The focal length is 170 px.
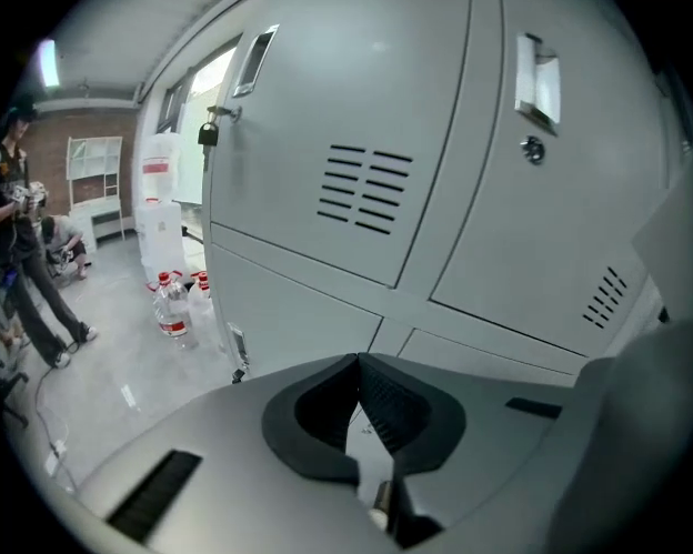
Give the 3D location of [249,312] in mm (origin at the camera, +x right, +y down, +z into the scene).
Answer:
(-145, 53, 228)

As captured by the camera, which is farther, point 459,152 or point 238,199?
point 238,199

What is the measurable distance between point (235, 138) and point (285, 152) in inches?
3.34

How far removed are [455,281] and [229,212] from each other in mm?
251

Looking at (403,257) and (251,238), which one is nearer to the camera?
(403,257)

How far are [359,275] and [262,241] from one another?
11.2 cm

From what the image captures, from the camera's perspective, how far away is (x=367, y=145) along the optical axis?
104 mm

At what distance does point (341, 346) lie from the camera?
0.183 m

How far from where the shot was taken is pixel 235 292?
224 mm

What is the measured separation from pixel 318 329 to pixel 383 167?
0.171 m

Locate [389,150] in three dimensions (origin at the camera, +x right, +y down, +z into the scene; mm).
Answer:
(30, -91, 101)

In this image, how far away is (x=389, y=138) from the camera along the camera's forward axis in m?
0.097

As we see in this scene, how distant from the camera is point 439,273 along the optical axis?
0.393 ft

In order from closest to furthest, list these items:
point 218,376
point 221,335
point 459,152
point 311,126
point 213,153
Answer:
point 459,152
point 311,126
point 213,153
point 221,335
point 218,376

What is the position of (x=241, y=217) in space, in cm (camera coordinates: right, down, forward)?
(-12.1, -6.9, 17.0)

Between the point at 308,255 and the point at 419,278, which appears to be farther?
the point at 308,255

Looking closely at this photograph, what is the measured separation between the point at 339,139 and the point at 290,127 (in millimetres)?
52

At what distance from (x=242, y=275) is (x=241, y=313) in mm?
74

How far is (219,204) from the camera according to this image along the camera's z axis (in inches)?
7.02

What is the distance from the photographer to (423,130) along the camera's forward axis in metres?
0.087

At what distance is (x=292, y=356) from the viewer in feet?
0.748

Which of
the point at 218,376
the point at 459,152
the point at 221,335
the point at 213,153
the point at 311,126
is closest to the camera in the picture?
the point at 459,152

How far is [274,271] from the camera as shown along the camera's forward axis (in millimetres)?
179
